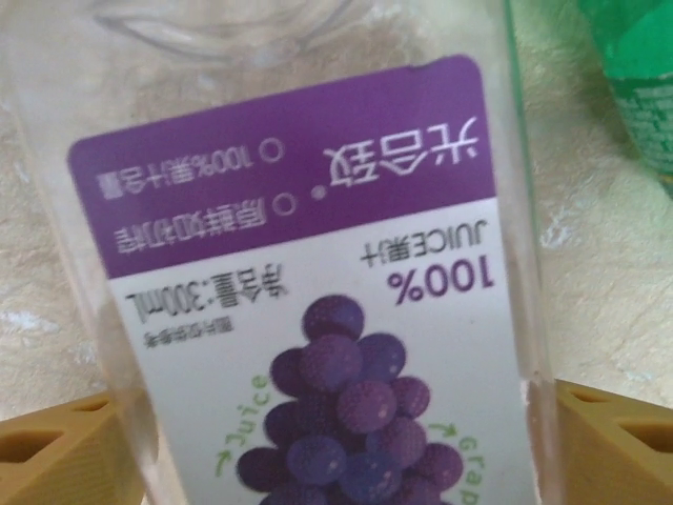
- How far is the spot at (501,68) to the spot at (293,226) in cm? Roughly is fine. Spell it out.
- Six centimetres
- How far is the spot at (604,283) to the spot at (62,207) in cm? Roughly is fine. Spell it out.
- Thirteen centimetres
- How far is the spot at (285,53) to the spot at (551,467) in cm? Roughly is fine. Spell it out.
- Ten centimetres
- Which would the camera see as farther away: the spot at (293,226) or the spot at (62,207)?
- The spot at (62,207)
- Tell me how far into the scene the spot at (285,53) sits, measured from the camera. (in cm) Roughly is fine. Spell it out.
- Nine centimetres
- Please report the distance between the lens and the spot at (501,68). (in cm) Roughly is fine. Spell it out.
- Nine centimetres
